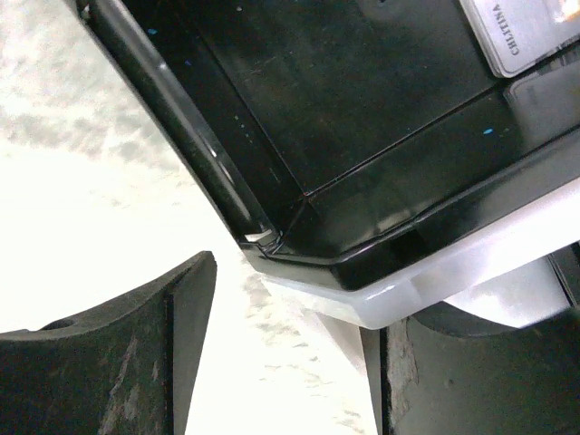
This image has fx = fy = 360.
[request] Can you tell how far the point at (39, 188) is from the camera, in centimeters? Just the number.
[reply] 17.2
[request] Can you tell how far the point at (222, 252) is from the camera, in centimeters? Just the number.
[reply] 17.2
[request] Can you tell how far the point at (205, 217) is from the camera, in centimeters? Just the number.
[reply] 16.7
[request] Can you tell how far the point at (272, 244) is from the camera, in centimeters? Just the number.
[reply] 11.0
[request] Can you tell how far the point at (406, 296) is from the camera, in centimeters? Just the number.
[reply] 7.6
